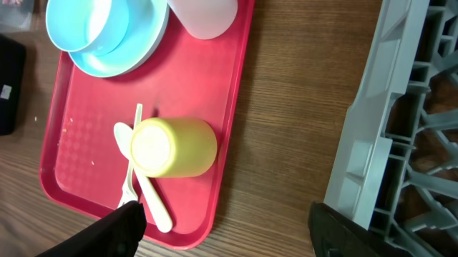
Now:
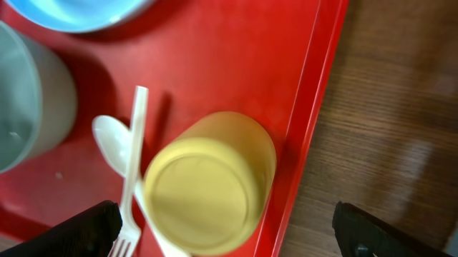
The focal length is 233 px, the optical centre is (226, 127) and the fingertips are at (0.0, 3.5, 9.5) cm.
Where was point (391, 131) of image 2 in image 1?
[284, 122]
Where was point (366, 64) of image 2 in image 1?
[265, 83]
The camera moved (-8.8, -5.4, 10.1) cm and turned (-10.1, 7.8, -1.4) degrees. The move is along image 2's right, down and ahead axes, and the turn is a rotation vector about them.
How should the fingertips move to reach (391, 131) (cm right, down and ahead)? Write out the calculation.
Match in image 1: (284, 122)
Lens distortion: small
Without the rotation = (284, 122) rotated by (10.1, -7.8, 1.4) degrees = (253, 82)
Shift in x = 253 - 391 = -138 px
Pixels from centre = 253 - 226 = 27 px
Depth = (focal length × move right - pixels from centre × move ahead) / shift = (233 × (-8.8) - 27 × 10.1) / (-138) = (-2050.4 - 272.7) / (-138) = -2323.1 / (-138) = 16.8 cm
Right of the camera = (x - centre x) × depth / focal length = (391 - 226) × 16.8 / 233 = 11.9 cm
Down from the camera = (y - centre y) × depth / focal length = (131 - 127) × 16.8 / 233 = 0.3 cm
From the fingertips = (right, down, depth) - fingertips = (11.9, 0.3, 16.8) - (0.0, 3.5, 9.5) = (11.9, -3.2, 7.3) cm
If I closed now, would that point be between the fingertips? no
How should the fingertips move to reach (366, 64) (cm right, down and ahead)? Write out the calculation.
Match in image 1: (265, 83)
Lens distortion: small
Without the rotation = (265, 83) rotated by (10.1, -7.8, 1.4) degrees = (236, 40)
Shift in x = 236 - 366 = -130 px
Pixels from centre = 236 - 226 = 10 px
Depth = (focal length × move right - pixels from centre × move ahead) / shift = (233 × (-8.8) - 10 × 10.1) / (-130) = (-2050.4 - 101) / (-130) = -2151.4 / (-130) = 16.5 cm
Right of the camera = (x - centre x) × depth / focal length = (366 - 226) × 16.5 / 233 = 9.9 cm
Down from the camera = (y - centre y) × depth / focal length = (64 - 127) × 16.5 / 233 = -4.5 cm
From the fingertips = (right, down, depth) - fingertips = (9.9, -4.5, 16.5) - (0.0, 3.5, 9.5) = (9.9, -8.0, 7.0) cm
If I closed now, would that point be between the fingertips? no
